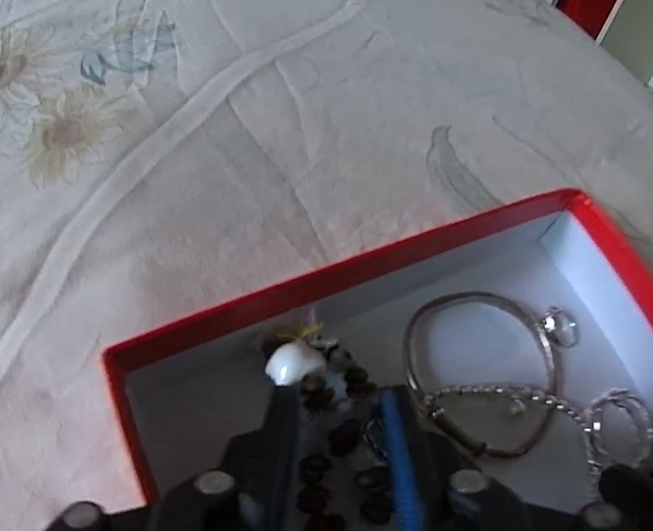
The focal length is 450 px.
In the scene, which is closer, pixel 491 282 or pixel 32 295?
pixel 32 295

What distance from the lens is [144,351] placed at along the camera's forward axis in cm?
11.0

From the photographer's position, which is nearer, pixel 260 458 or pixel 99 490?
pixel 260 458

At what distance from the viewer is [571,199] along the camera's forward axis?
0.180 m

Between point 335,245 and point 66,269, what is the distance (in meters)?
0.108

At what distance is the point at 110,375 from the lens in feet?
0.328

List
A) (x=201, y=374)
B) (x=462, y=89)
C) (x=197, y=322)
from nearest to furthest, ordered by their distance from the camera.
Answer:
(x=197, y=322) → (x=201, y=374) → (x=462, y=89)

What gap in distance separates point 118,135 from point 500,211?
0.174 meters

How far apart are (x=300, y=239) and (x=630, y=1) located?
1428 mm

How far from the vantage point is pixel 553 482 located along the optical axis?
139mm

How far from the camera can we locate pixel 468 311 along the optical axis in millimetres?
172

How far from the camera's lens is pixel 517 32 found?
320 mm

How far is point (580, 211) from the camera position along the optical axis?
180 mm

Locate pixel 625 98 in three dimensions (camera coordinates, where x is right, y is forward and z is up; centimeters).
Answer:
(24.8, 29.2, 14.3)

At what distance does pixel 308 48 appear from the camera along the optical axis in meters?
0.252

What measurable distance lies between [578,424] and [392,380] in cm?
8.5

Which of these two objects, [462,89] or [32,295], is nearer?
[32,295]

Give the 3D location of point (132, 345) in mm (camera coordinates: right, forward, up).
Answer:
(-50, 105, -20)

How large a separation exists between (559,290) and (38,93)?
0.985 feet

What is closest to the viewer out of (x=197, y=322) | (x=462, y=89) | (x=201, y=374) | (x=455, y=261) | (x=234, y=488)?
(x=234, y=488)

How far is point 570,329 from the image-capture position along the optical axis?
0.178m

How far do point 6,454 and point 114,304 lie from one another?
7.0 centimetres

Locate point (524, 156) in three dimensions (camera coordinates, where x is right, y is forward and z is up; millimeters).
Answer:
(110, 227, 62)
